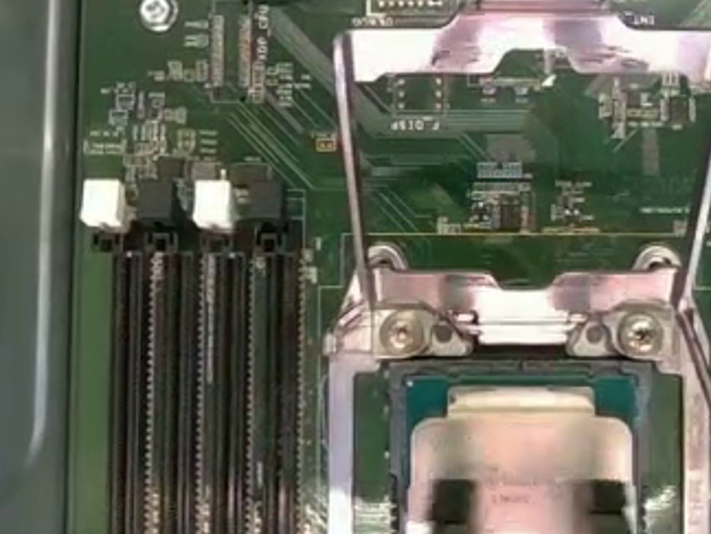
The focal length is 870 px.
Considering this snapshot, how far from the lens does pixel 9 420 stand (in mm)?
171

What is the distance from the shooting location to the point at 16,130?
168 mm

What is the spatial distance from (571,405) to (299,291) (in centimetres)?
5.8

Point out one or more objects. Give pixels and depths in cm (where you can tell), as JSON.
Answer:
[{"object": "green circuit board", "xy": [159, 106], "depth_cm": 18.2}, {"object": "thin silver-grey cpu cover", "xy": [540, 45]}, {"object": "small flat square cpu", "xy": [516, 438], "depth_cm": 16.4}]

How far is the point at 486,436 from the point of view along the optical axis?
16.6 centimetres

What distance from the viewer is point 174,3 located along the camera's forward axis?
18.0cm

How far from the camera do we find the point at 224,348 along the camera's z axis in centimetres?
18.0

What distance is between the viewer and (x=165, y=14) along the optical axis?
18.0 cm

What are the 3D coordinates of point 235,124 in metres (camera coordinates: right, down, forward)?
(-0.024, -0.029, 0.180)

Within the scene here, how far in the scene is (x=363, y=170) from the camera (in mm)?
177

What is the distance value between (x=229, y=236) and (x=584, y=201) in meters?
0.070

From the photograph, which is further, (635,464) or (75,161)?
(75,161)

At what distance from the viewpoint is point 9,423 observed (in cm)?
17.1

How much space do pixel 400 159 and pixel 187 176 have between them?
4.3 cm

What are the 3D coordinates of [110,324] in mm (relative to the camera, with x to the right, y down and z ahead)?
(-48, 11, 183)

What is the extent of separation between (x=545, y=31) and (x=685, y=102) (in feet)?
0.187
